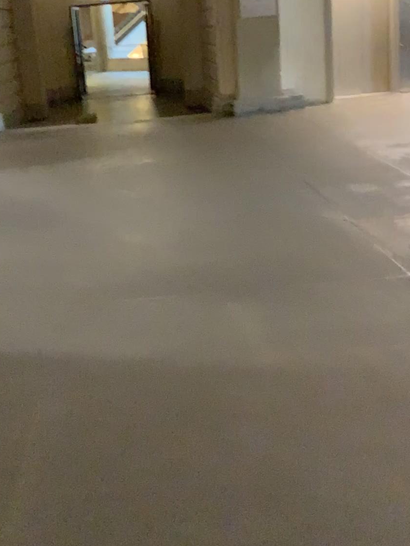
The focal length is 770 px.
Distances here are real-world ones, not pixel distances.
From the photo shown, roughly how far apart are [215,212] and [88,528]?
3.04m

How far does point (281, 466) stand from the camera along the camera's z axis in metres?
2.19

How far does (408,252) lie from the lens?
3.89m

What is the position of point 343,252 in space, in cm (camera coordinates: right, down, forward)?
(70, -11, 395)

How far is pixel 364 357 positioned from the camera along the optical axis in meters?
2.81

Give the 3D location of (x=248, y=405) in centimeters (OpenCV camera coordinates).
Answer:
(14, 42, 254)

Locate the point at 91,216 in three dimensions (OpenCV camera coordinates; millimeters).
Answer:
(-724, -364, 4908)

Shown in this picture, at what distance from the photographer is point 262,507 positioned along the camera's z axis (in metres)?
2.03

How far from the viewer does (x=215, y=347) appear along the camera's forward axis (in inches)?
118

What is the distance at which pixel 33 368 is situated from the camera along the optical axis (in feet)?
9.51

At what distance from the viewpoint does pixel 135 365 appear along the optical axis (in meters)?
2.89

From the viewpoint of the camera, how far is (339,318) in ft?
10.4

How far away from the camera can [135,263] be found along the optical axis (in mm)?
3995
